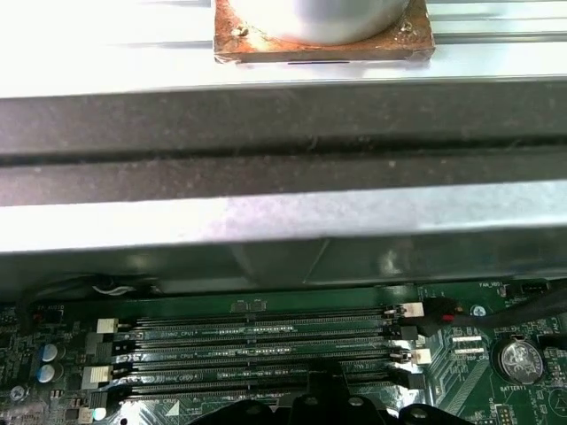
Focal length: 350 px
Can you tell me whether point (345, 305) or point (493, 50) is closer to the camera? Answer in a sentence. Pretty sure it's point (345, 305).
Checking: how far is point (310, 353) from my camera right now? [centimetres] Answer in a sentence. That's 17.2 cm.
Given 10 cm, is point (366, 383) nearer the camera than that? No
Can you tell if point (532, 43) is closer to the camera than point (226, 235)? No
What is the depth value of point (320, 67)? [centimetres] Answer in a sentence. Its depth is about 25.1 cm.
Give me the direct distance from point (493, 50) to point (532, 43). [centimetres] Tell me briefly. Around 3.1 cm, point to point.
